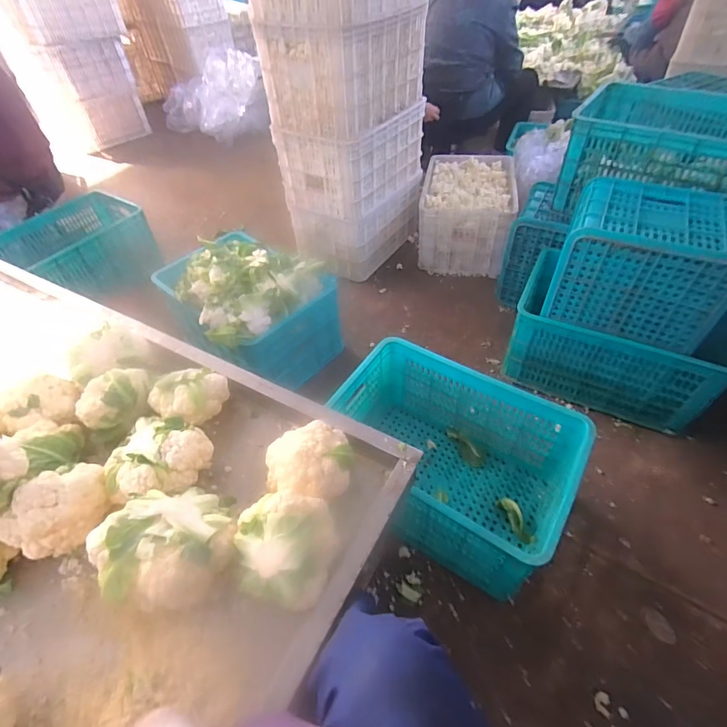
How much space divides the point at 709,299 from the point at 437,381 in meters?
0.602

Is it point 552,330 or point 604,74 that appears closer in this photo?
point 552,330

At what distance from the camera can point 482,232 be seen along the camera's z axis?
1498 millimetres

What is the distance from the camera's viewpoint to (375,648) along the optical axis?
43.2 cm

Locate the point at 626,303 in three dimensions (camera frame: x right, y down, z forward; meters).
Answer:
(0.615, -0.140, 0.972)

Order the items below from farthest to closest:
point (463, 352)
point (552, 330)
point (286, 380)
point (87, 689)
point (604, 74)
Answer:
1. point (604, 74)
2. point (463, 352)
3. point (286, 380)
4. point (552, 330)
5. point (87, 689)

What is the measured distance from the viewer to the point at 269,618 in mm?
637

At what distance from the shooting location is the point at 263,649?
61.2cm

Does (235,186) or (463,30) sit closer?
(463,30)

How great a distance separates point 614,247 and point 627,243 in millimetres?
24

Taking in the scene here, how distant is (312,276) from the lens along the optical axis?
3.916ft

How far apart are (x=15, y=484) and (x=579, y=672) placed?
1067 mm

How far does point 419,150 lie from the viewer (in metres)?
1.598

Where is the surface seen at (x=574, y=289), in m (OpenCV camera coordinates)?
(0.508, -0.177, 1.000)

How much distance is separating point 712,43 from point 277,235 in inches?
70.12

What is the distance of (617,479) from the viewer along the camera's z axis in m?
1.073

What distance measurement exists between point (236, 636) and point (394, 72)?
4.920 feet

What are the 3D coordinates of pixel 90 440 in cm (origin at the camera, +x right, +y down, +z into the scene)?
(-53.4, 15.0, 81.3)

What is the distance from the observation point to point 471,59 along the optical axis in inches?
68.75

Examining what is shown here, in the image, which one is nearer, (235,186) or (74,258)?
(74,258)

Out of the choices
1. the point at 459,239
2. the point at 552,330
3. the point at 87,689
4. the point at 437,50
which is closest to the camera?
the point at 87,689

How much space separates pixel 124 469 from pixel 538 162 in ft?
5.444

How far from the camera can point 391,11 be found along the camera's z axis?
3.907ft
